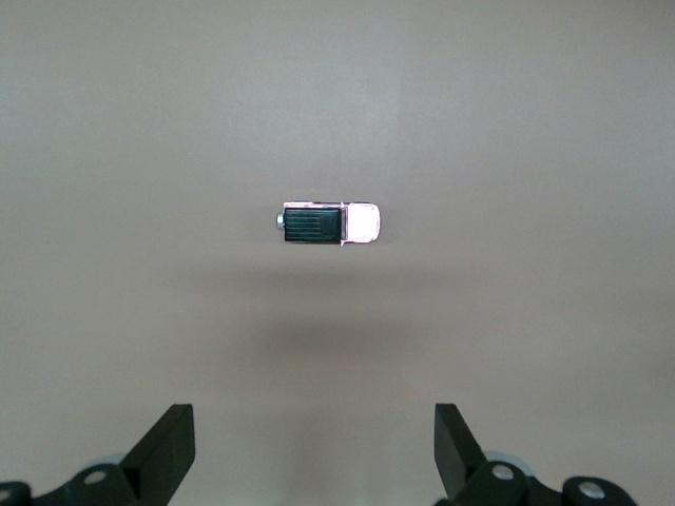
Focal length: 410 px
**Quick sanity check: point (x=45, y=296) more than 100cm out from the camera? Reply YES or NO.**
NO

**distance camera point (x=635, y=154)
Measure in cm.**
52.8cm

**Not the pixel distance, the real one: how far is point (x=24, y=254) from point (x=45, y=296) in cm?**
6.4cm

**whether point (x=462, y=359) is farther from the viewer than point (x=571, y=62)
Reply YES or NO.**
YES

**Taking depth into account, what's the distance between point (x=170, y=162) and point (x=550, y=330) in cm?**
57.3cm

**Tell me the distance from the viewpoint to point (x=24, y=254). Measure in cm.**
56.2cm

**What depth does the camera see point (x=550, y=330) at in cm?**
58.2cm

